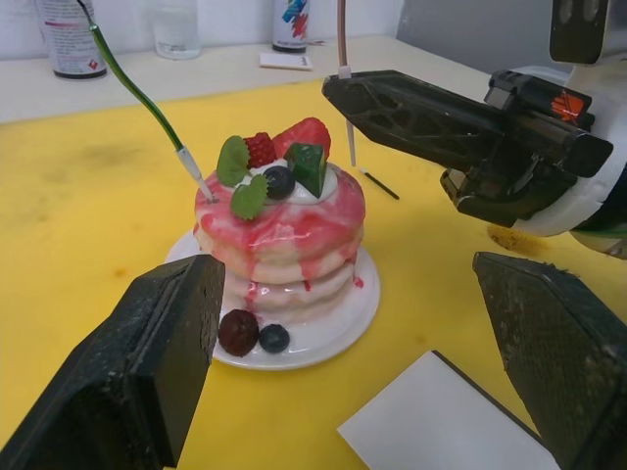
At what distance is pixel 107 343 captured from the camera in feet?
0.201

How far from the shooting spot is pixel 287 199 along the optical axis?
0.562 feet

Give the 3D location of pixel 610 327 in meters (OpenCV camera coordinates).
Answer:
(0.049, 0.015, 0.063)

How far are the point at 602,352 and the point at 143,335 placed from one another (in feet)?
0.237

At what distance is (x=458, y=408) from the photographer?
0.180 meters

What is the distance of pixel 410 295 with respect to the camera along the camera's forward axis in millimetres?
234

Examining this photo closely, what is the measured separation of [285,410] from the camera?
174 mm

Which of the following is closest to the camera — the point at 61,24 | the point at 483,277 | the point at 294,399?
the point at 483,277

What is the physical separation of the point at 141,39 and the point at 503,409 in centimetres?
65.7

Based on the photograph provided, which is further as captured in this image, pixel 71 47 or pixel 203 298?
pixel 71 47

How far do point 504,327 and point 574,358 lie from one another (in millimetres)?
22

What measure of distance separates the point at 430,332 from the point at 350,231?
0.264 feet

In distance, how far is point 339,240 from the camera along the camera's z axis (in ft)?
0.580

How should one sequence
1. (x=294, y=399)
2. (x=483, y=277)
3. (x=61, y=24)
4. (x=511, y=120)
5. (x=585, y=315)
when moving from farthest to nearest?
(x=61, y=24), (x=294, y=399), (x=511, y=120), (x=483, y=277), (x=585, y=315)

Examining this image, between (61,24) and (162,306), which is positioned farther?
(61,24)

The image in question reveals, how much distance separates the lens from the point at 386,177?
1.102 ft

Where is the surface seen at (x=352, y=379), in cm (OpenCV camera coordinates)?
(1.9, 7.0, 18.9)

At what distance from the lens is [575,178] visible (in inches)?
5.67

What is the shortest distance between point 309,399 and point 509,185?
0.128 metres

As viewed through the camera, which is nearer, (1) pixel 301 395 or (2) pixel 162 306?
(2) pixel 162 306

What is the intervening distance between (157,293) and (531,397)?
0.076 m

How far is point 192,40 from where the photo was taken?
578mm

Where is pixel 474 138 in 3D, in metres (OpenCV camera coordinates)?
(0.060, -0.037, 0.144)
